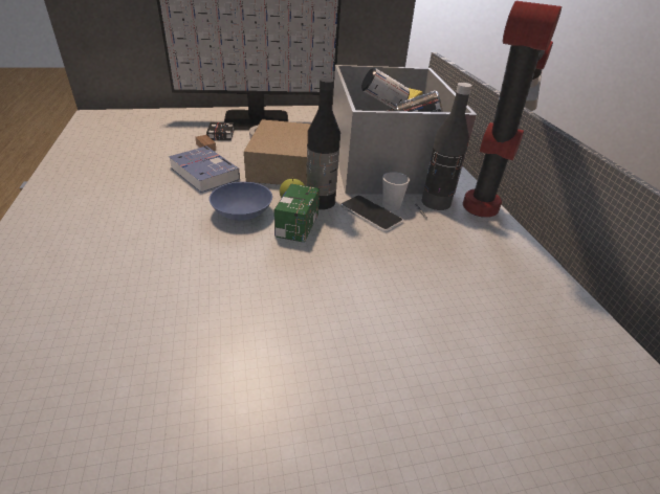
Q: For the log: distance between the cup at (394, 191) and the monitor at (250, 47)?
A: Around 70.9 cm
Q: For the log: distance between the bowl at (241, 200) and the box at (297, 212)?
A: Around 21.8 cm
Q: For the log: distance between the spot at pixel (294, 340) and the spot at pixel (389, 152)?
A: Around 55.9 cm
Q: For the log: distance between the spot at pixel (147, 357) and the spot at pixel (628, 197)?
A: Around 95.4 cm
